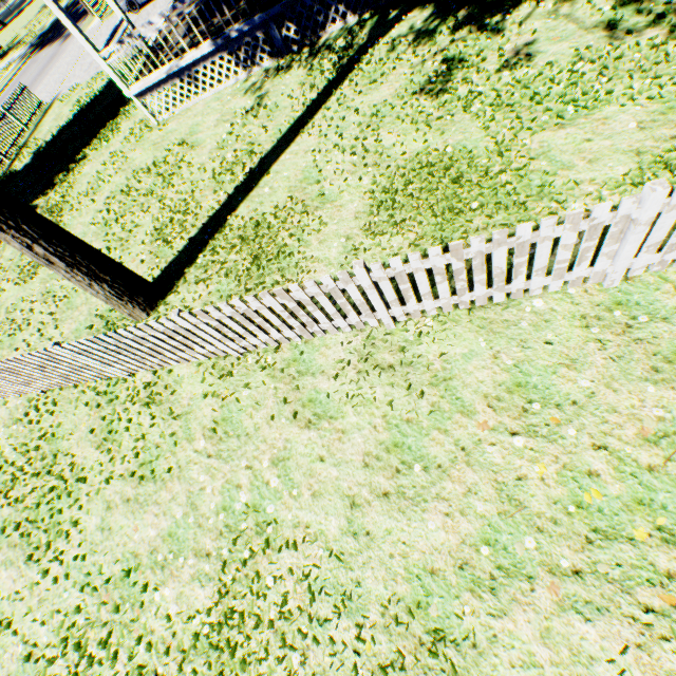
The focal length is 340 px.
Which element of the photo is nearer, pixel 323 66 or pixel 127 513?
pixel 127 513

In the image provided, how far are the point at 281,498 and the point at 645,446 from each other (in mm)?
3840

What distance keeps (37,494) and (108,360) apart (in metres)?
2.83

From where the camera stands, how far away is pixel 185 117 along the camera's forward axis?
1069 centimetres

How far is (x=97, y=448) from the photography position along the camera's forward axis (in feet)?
19.0

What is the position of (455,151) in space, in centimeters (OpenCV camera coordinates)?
(192, -304, 552)

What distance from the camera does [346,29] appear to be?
9.01m

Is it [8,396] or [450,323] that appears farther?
[8,396]

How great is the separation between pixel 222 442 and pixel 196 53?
35.7ft

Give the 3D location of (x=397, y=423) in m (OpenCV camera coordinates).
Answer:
(0.72, 1.02, 4.06)

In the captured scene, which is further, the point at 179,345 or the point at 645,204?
the point at 179,345

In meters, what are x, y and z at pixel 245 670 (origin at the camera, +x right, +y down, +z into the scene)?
(-0.97, 3.50, 3.56)

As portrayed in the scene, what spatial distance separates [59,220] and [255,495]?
11.8 m

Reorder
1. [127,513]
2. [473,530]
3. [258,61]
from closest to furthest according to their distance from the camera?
[473,530] < [127,513] < [258,61]

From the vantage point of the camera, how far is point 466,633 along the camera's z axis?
3.03 m

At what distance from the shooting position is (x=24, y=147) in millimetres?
17078

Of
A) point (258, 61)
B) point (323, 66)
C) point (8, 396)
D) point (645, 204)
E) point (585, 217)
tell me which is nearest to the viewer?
point (645, 204)

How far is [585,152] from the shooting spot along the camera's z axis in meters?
4.65

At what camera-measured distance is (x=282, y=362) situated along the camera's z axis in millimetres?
5109

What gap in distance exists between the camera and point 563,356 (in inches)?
145

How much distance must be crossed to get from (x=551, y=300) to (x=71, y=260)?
282 inches

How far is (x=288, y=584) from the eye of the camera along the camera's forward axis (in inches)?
148

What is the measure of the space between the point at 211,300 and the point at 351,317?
3.27 m
